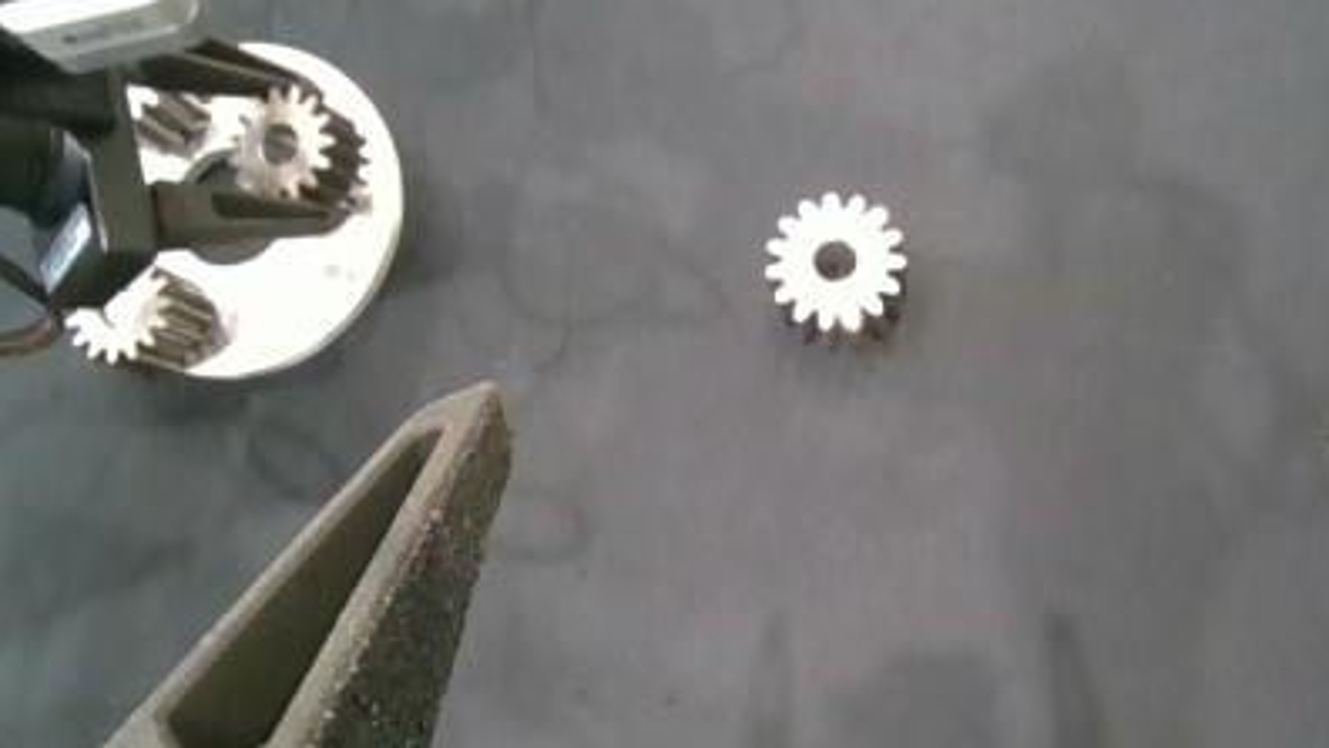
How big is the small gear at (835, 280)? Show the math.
Actual size ≈ 5.0 cm
Edge pixels: (835, 196), (835, 337)
Size in the image = 337 - 196 = 141 px
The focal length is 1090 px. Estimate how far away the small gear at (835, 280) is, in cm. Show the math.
Distance from the camera = focal length · actual size / size in the image = 1090 · 5.0 / 141 = 38.7 cm
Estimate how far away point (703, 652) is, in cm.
40.4
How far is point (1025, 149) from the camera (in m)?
0.42
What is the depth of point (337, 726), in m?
0.08
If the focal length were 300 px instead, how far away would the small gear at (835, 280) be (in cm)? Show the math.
Distance from the camera = focal length · actual size / size in the image = 300 · 5.0 / 141 = 10.6 cm
